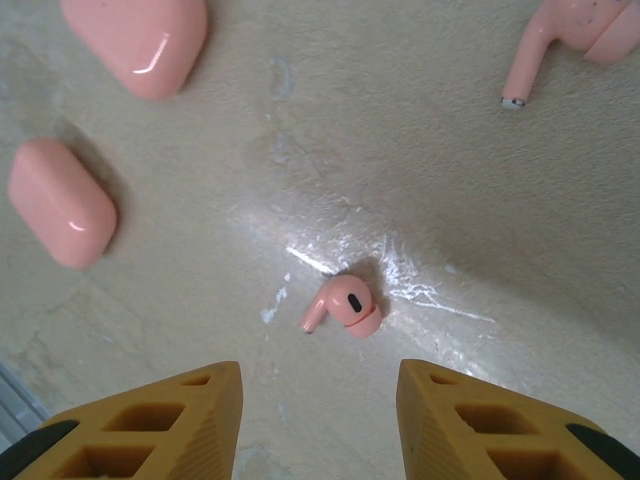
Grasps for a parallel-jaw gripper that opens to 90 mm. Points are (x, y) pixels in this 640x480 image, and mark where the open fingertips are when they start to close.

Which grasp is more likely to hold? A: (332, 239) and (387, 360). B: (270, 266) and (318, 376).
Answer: A

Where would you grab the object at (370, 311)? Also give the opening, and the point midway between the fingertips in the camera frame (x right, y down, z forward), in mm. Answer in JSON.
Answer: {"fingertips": [[334, 249], [365, 354]], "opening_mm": 39, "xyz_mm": [11, 23, 137]}

